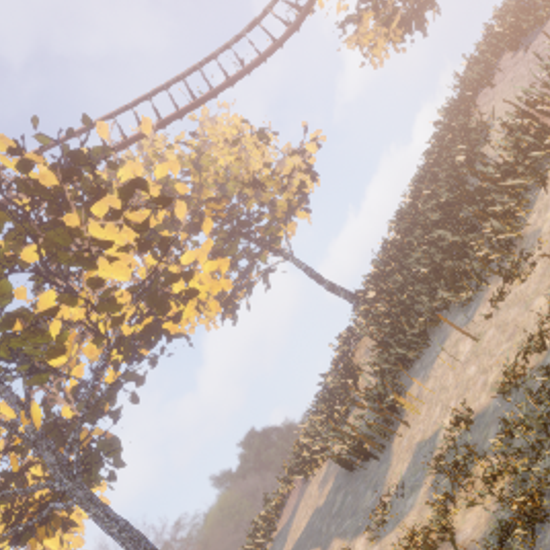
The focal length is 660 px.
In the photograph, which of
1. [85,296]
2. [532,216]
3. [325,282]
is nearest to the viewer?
[532,216]

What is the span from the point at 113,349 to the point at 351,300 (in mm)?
13586

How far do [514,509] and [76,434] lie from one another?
13.1 meters

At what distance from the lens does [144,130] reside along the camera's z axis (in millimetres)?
20789

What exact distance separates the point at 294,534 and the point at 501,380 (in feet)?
47.0

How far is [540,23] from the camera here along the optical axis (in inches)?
979

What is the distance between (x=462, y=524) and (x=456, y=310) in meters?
8.77

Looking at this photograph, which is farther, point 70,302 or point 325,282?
point 325,282

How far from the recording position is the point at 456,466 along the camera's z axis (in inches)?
444

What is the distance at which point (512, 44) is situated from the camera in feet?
94.9

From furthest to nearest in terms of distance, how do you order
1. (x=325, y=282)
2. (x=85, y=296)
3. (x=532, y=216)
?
(x=325, y=282), (x=85, y=296), (x=532, y=216)

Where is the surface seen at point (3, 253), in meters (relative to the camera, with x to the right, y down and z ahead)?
(-6.22, -0.50, 15.38)

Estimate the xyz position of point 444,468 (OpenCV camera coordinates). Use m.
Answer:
(2.87, 3.25, 10.95)

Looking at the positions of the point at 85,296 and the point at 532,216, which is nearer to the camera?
the point at 532,216

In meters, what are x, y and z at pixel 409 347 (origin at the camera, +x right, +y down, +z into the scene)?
(4.27, 2.28, 20.47)

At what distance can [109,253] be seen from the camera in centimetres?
1666

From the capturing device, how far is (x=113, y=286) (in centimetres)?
1593

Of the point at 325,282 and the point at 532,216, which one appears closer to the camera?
the point at 532,216

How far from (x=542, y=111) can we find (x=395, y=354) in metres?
8.13

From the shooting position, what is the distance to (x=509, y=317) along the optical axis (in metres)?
13.1

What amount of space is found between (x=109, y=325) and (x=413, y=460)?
8286mm

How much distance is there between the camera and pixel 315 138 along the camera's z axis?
104 ft

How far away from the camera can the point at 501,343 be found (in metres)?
12.7
